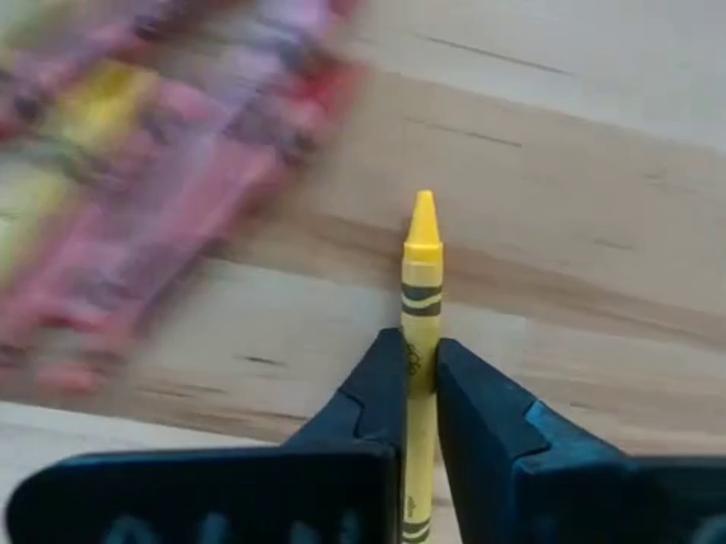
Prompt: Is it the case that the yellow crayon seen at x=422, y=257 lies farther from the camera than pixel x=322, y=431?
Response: yes

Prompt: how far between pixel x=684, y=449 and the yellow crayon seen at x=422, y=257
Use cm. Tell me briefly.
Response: As the crow flies, pixel x=684, y=449 to the yellow crayon seen at x=422, y=257 is 9.1 cm.

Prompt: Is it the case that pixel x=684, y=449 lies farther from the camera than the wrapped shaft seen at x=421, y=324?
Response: yes

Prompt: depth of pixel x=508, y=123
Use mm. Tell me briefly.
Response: The distance between the lens and pixel x=508, y=123 is 96 mm.

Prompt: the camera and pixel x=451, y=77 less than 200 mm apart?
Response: yes

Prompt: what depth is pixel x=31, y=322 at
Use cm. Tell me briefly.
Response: Pixel x=31, y=322 has a depth from the camera of 10.7 cm.

